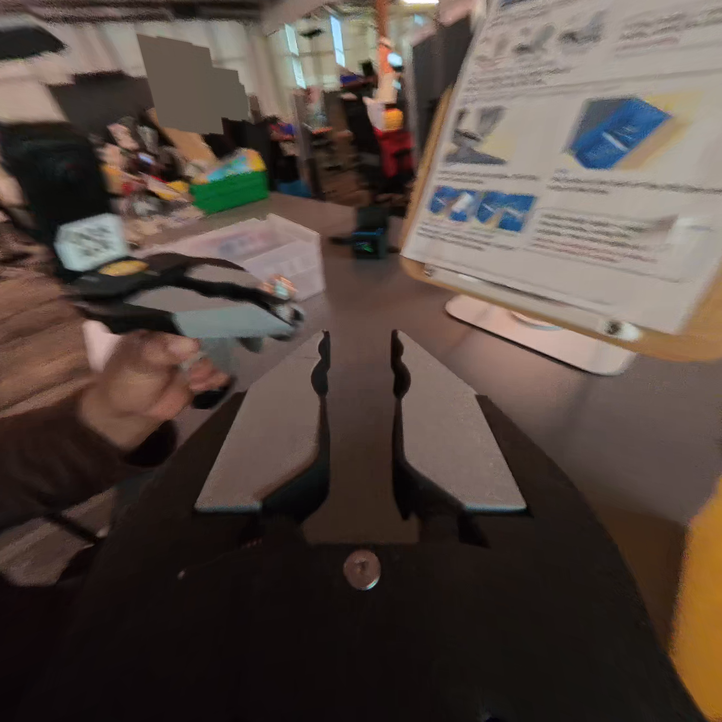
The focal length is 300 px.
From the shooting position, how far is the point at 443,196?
1.216 feet

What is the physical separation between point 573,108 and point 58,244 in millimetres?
425

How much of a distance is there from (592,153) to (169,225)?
1289 mm

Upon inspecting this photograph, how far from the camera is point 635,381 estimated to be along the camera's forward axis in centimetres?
32.1

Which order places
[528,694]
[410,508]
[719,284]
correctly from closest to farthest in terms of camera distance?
[528,694] < [410,508] < [719,284]

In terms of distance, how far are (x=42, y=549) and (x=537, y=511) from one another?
5.400 ft

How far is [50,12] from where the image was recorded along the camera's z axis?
435.4 centimetres

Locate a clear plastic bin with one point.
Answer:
[281,250]

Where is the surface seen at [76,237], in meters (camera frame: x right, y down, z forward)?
(-0.184, -0.080, 0.196)

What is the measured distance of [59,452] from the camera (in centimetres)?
25.8

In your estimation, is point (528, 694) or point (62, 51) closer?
point (528, 694)

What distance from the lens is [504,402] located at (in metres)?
0.323

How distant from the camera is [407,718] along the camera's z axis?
3.6 cm

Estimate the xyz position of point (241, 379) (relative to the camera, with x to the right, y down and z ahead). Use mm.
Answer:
(-161, 25, 408)

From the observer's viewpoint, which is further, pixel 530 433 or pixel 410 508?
pixel 530 433

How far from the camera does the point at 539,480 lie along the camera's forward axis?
0.226 feet

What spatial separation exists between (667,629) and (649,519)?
2.71 inches

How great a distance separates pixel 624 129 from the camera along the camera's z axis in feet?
0.835
